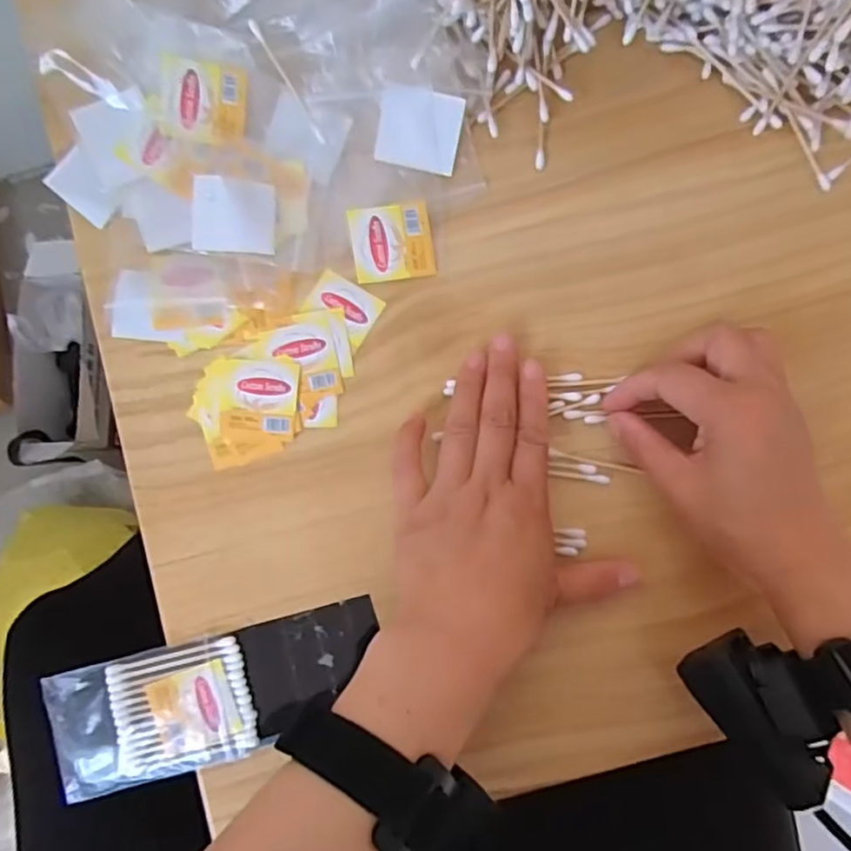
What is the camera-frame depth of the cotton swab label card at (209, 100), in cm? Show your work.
Edge pixels: (159, 98), (247, 98)
Physical span across the line of sight ≈ 4.7 cm
Apparent span = 247 − 159 = 88 px
Focal length ≈ 650 px
Depth = focal length × physical span ÷ apparent span = 650 × 4.7 ÷ 88 = 34.7 cm
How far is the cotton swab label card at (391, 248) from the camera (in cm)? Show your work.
Edge pixels: (351, 248), (432, 237)
Physical span across the line of sight ≈ 4.5 cm
Apparent span = √((432 − 351)² + (248 − 237)²) = 82 px
Depth = focal length × physical span ÷ apparent span = 650 × 4.5 ÷ 82 = 35.7 cm
